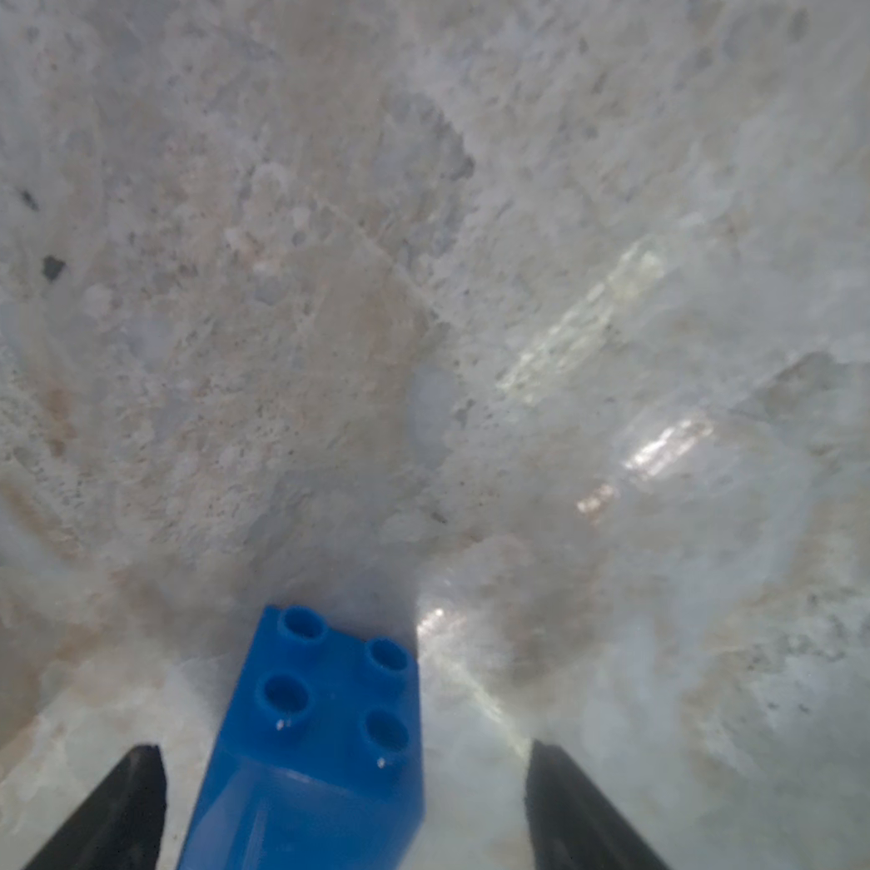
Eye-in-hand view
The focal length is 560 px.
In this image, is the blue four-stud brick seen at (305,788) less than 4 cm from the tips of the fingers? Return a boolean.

True

